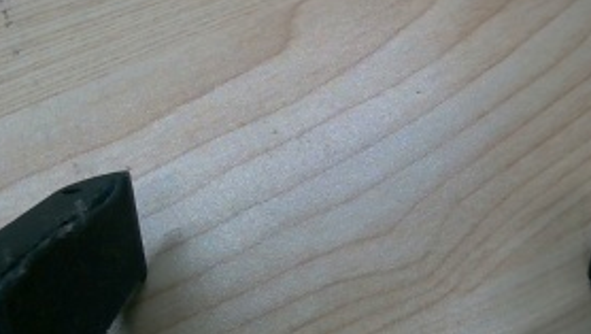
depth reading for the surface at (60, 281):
0.065 m.
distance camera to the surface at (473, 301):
0.088 m.
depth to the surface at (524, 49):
0.114 m.
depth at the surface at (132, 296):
0.093 m.
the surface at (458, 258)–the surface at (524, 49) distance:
0.058 m.
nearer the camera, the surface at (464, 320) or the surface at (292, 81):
The surface at (464, 320).
